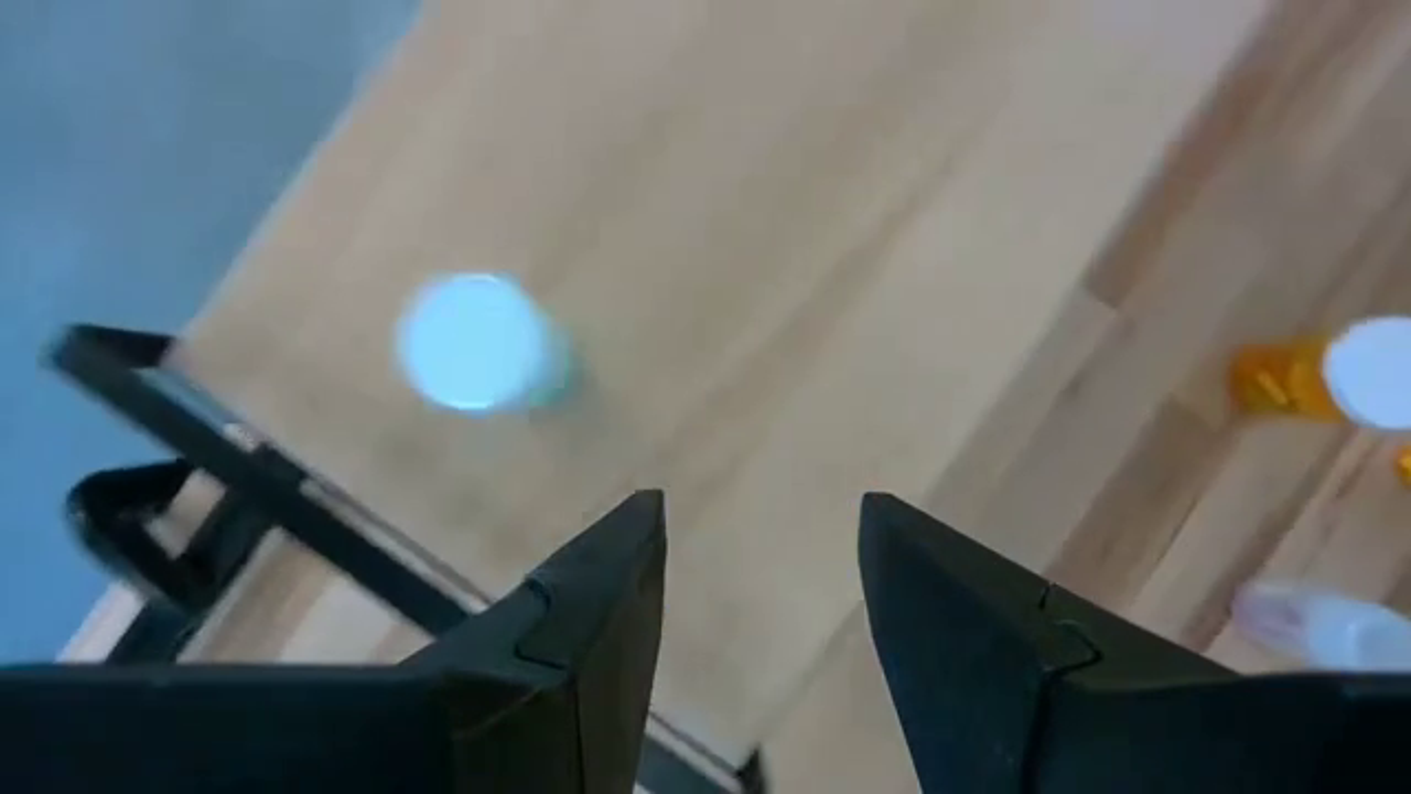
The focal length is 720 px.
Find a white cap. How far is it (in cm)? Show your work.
Pixel: (1370, 353)
Endpoints: (1366, 320), (1366, 426)
Size in pixels = 426 - 320 = 106 px
Real size ~ 4.3 cm
Depth = focal length * real size / size in pixels = 720 * 4.3 / 106 = 29.2 cm
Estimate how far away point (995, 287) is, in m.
0.202
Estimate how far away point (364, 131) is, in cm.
20.1
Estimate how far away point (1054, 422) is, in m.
0.347
